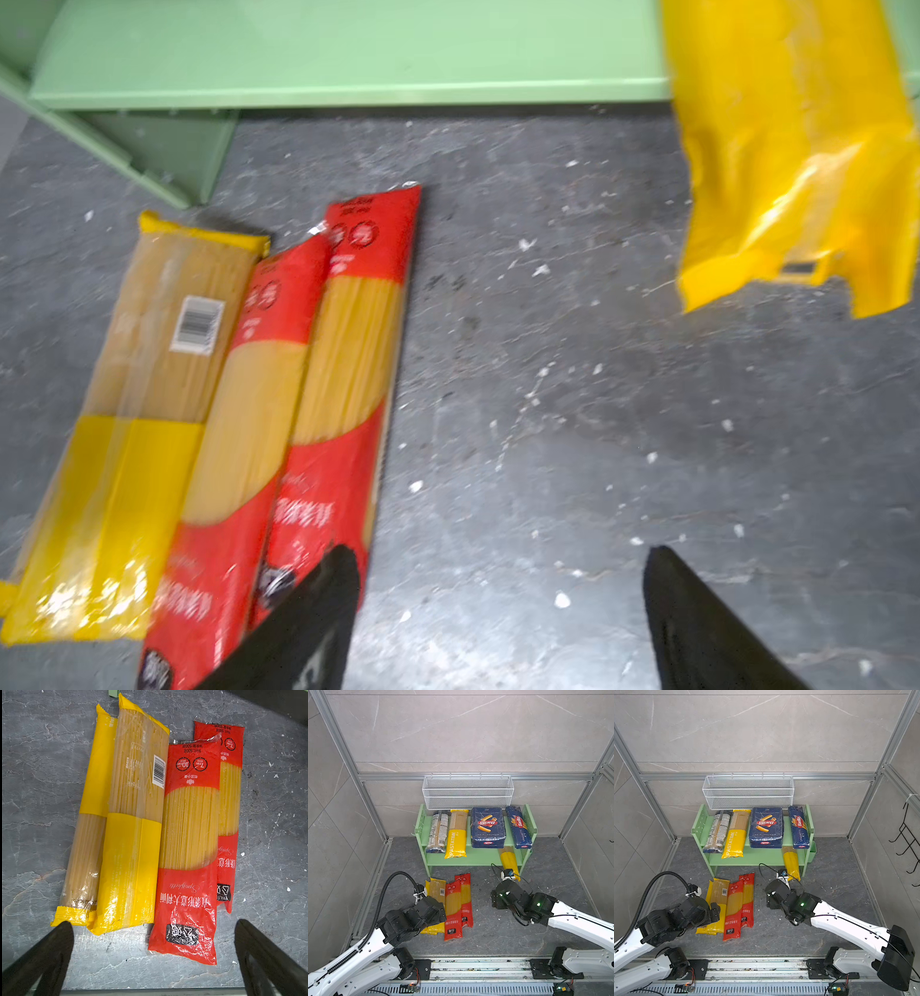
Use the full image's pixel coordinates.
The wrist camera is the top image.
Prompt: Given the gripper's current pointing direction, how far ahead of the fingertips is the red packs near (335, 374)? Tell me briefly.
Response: 0.161 m forward.

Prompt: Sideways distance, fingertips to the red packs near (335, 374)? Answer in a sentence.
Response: That's 0.115 m to the left.

